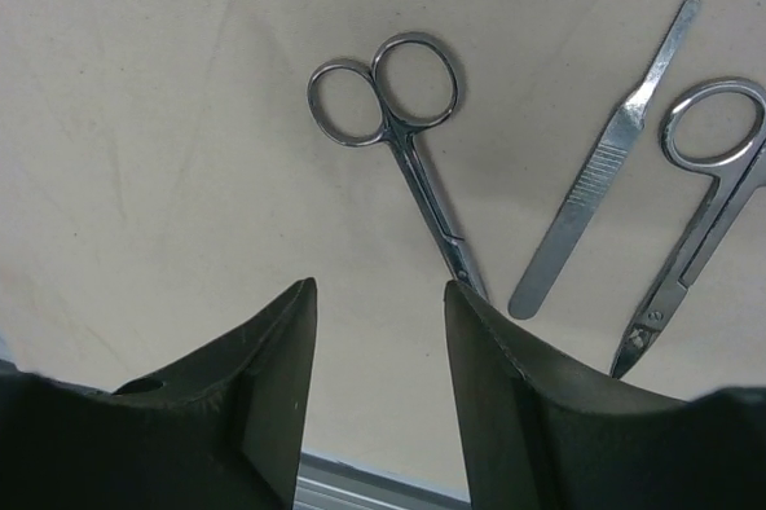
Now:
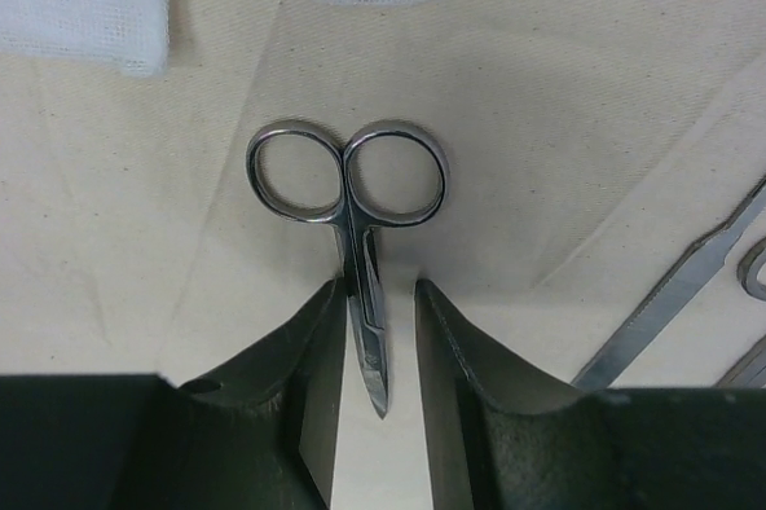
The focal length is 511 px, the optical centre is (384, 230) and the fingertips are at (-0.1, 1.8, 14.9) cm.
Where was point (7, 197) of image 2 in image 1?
[53, 53]
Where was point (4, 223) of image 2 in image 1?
[49, 79]
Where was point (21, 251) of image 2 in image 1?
[59, 110]
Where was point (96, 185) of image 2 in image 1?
[123, 38]
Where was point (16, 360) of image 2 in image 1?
[45, 235]
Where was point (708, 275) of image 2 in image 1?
[631, 139]
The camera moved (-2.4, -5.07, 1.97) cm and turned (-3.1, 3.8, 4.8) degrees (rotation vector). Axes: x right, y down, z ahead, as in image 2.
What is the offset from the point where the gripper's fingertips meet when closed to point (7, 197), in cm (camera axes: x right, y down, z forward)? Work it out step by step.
Match in image 1: (53, 53)
Lens distortion: small
With the camera's turn undone = (53, 53) rotated by (3.1, -3.8, -4.8) degrees = (-21, 44)
Parallax in y = 44 - 197 = -153 px
Pixels from centre = 44 - 230 = -186 px
Depth = (focal length * move down - pixels from centre * move ahead) / parallax = (511 * (-5.07) - (-186) * 1.97) / (-153) = (-2590.77 - (-366.42)) / (-153) = -2224.35 / (-153) = 14.5 cm
Right of the camera: about -10.9 cm
Down from the camera: about -1.0 cm
From the fingertips = (right, down, depth) - fingertips = (-10.9, -1.0, 14.5) - (-0.1, 1.8, 14.9) = (-10.8, -2.8, -0.4) cm
Between the fingers? no
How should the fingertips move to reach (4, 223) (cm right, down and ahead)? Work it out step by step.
Match in image 1: (49, 79)
Lens distortion: small
With the camera's turn undone = (49, 79) rotated by (3.1, -3.8, -4.8) degrees = (-22, 72)
Parallax in y = 72 - 223 = -151 px
Pixels from centre = 72 - 230 = -158 px
Depth = (focal length * move down - pixels from centre * move ahead) / parallax = (511 * (-5.07) - (-158) * 1.97) / (-151) = (-2590.77 - (-311.26)) / (-151) = -2279.51 / (-151) = 15.1 cm
Right of the camera: about -11.4 cm
Down from the camera: about -0.2 cm
From the fingertips = (right, down, depth) - fingertips = (-11.4, -0.2, 15.1) - (-0.1, 1.8, 14.9) = (-11.3, -2.0, 0.2) cm
Between the fingers? no
